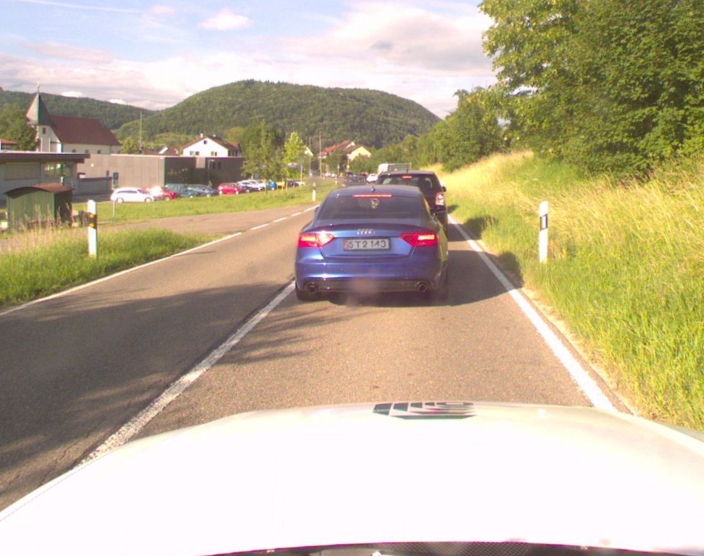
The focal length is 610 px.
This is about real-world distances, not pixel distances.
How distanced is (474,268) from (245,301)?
3826 millimetres

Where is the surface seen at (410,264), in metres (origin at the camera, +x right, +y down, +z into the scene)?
(0.66, -0.16, 6.67)

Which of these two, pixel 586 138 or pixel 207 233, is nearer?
pixel 207 233

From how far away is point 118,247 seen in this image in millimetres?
11599

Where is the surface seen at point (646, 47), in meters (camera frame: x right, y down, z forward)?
(7.97, -6.06, 15.04)

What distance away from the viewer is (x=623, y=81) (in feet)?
49.6

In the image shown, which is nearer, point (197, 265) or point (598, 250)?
point (598, 250)

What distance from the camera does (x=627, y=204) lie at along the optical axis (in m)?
11.0

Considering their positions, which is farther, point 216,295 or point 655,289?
point 216,295

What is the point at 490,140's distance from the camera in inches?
2160

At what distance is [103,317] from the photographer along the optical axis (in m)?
7.04

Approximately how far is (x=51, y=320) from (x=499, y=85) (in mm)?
22864

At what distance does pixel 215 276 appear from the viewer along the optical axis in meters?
9.50

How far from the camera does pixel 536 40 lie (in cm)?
2073

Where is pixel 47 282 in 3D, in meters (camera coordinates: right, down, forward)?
(-4.05, -0.02, 8.90)

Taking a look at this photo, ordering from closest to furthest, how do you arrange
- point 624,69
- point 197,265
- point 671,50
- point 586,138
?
point 197,265 < point 671,50 < point 624,69 < point 586,138

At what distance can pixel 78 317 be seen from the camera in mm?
7129

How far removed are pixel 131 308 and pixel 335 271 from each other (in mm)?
2409

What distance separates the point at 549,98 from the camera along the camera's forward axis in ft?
74.0

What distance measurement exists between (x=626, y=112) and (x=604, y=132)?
2.63 ft

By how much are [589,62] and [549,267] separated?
10.1 m

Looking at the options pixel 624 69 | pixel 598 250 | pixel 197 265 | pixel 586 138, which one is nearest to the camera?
pixel 598 250

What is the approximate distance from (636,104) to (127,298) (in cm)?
1404
